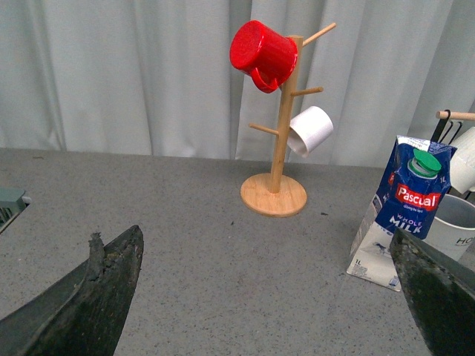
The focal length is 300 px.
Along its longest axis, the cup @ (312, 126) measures 9.1 cm.
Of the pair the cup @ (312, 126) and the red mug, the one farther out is the cup.
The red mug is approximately 9.2 cm in width.
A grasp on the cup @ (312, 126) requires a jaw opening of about 6.2 cm.
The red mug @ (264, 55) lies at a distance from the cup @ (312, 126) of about 16.9 cm.
